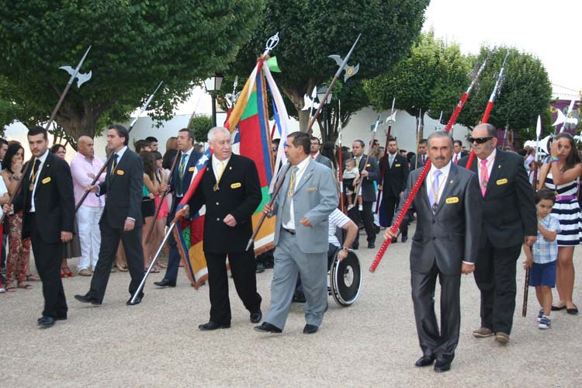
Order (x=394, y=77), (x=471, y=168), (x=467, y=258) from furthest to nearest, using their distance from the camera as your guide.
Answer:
(x=394, y=77)
(x=471, y=168)
(x=467, y=258)

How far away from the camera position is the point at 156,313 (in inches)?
328

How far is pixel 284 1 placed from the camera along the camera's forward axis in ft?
81.8

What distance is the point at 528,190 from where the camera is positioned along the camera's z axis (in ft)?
22.3

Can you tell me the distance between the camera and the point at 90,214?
11.5 meters

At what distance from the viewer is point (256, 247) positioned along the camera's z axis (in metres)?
8.94

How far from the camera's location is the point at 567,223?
8164 millimetres

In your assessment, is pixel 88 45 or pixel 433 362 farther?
pixel 88 45

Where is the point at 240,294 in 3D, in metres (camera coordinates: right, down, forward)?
(-0.48, 0.96, 7.69)

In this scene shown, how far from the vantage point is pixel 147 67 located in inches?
606

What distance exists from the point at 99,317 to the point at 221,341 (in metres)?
1.75

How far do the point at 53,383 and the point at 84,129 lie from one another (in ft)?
42.2

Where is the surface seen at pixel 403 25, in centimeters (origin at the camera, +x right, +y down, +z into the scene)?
(356, -530, 2545)

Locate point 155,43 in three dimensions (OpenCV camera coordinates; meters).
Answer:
(-2.50, -2.78, 14.88)

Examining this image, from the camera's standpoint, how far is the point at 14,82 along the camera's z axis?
54.3 feet

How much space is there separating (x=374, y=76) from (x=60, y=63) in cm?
1449

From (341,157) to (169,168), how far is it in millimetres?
3289

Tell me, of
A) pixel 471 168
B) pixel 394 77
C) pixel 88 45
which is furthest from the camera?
pixel 394 77

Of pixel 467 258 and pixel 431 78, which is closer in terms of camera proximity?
pixel 467 258

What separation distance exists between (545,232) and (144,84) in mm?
10388

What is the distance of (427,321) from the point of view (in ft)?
19.7

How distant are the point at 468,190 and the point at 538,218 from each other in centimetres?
258

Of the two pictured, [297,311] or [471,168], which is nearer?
[471,168]
